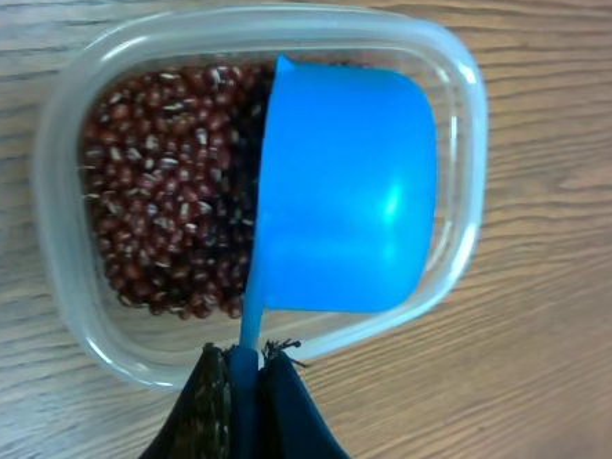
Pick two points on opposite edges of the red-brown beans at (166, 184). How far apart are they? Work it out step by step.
Real span ≈ 8.7 cm
Endpoints: (150, 311), (182, 66)
Span in pixels = √((182 − 150)² + (311 − 66)²) = 247 px
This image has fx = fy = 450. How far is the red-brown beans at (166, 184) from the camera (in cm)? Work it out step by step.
Depth = focal length × real span / span in pixels = 450 × 8.7 / 247 = 15.9 cm
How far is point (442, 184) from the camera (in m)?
0.19
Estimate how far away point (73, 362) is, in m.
0.20
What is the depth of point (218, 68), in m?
0.15
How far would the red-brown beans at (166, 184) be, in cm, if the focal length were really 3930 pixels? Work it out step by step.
Depth = focal length × real span / span in pixels = 3930 × 8.7 / 247 = 138.4 cm
